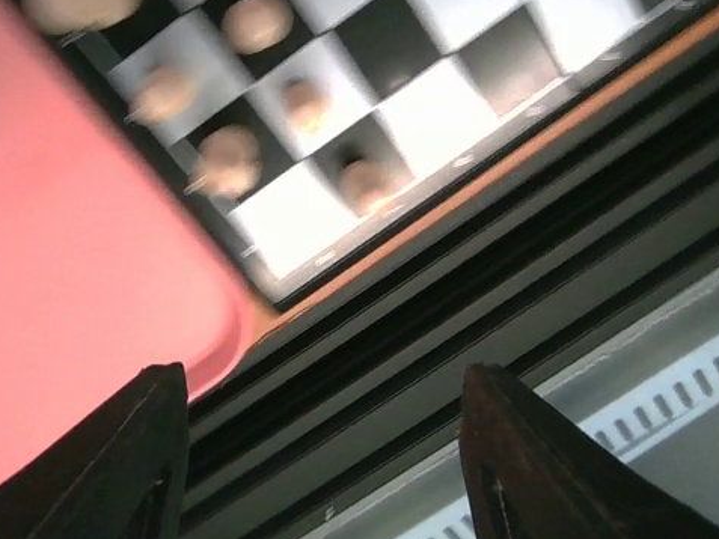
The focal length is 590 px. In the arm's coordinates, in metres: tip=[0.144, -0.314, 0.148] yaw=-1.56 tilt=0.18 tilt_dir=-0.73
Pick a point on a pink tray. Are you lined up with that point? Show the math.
Pink tray: at (23, 268)
Spot straight below the gripper: (283, 184)
Gap right in the picture ≈ -0.099 m
Gap up in the picture ≈ -0.034 m
Picture right, in the arm's axes = (cos(yaw), sin(yaw)) = (cos(-1.56), sin(-1.56)) = (0.011, -1.000)
Picture up, in the arm's axes = (-sin(yaw), cos(yaw)) = (1.000, 0.011)
Move = gap right × picture right + gap up × picture up = -0.099 × (0.011, -1.000) + (-0.034) × (1.000, 0.011) = (-0.035, 0.099) m
Target = tip + move = (0.144, -0.314) + (-0.035, 0.099) = (0.109, -0.215) m
Distance to move = √((-0.035)² + 0.099²) = 0.105 m
Lined up (within 0.02 m)? 0.105 ≥ 0.02, so no
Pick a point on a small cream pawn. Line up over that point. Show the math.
Small cream pawn: at (228, 166)
Spot straight below the gripper: (283, 184)
Gap right in the picture ≈ -0.019 m
Gap up in the picture ≈ 0.007 m
Picture right, in the arm's axes = (cos(yaw), sin(yaw)) = (cos(-1.56), sin(-1.56)) = (0.011, -1.000)
Picture up, in the arm's axes = (-sin(yaw), cos(yaw)) = (1.000, 0.011)
Move = gap right × picture right + gap up × picture up = -0.019 × (0.011, -1.000) + 0.007 × (1.000, 0.011) = (0.007, 0.019) m
Target = tip + move = (0.144, -0.314) + (0.007, 0.019) = (0.151, -0.295) m
Distance to move = √(0.007² + 0.019²) = 0.02025 m
Lined up to begin with (within 0.02 m)? 0.02025 ≥ 0.02, so no
